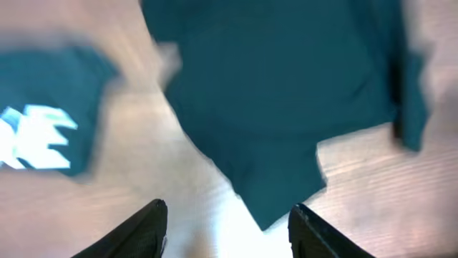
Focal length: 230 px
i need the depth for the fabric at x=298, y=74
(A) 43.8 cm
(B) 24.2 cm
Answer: (A) 43.8 cm
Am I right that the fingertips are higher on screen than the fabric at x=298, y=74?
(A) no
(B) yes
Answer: (A) no
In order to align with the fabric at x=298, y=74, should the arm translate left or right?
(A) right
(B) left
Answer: (A) right
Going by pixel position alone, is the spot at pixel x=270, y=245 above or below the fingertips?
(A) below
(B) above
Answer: (A) below
